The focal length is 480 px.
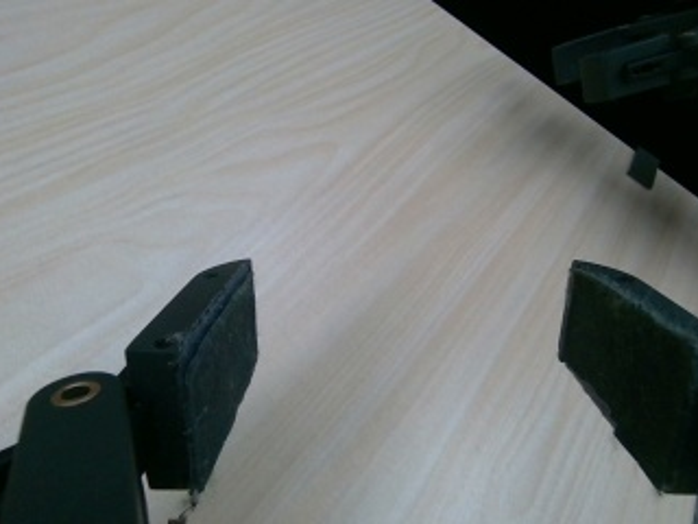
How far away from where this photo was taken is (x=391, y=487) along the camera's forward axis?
16.7 centimetres

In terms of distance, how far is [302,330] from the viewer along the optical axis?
190 millimetres

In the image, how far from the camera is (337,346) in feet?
0.627

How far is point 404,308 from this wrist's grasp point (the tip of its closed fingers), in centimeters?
10.0

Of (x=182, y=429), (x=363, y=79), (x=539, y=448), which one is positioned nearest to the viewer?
(x=182, y=429)

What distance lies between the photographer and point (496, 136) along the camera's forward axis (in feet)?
1.017

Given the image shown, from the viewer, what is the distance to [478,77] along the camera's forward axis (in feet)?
1.136

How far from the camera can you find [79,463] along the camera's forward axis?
0.180 ft

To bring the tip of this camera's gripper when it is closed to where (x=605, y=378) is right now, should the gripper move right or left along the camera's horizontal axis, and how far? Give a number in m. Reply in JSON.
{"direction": "right", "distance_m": 0.032}

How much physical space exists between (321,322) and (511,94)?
0.826ft

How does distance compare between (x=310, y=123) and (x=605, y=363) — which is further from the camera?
(x=310, y=123)

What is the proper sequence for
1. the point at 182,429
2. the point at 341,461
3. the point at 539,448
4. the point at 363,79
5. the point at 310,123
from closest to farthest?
1. the point at 182,429
2. the point at 341,461
3. the point at 539,448
4. the point at 310,123
5. the point at 363,79

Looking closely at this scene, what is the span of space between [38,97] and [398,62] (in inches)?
8.37

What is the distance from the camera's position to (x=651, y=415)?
7.3 cm

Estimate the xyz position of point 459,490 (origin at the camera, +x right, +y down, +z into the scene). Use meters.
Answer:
(0.041, 0.085, 0.174)

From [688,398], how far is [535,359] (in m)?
0.159

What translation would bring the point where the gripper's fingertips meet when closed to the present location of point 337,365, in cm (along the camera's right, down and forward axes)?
(-1.9, 3.3, 7.3)

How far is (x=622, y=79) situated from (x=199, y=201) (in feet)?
0.714

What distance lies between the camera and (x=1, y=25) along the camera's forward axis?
0.231m

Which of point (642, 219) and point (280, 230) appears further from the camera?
point (642, 219)

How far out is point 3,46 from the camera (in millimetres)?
223

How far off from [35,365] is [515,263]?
21.5 cm

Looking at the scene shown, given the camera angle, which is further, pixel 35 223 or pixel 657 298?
pixel 35 223

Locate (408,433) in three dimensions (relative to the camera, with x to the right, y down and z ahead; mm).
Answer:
(23, 66, 180)

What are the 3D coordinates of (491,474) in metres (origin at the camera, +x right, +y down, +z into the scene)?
(0.056, 0.083, 0.181)

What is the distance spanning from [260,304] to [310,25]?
0.213 meters

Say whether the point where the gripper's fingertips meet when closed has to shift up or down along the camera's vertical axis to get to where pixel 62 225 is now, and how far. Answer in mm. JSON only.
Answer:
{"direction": "up", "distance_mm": 21}
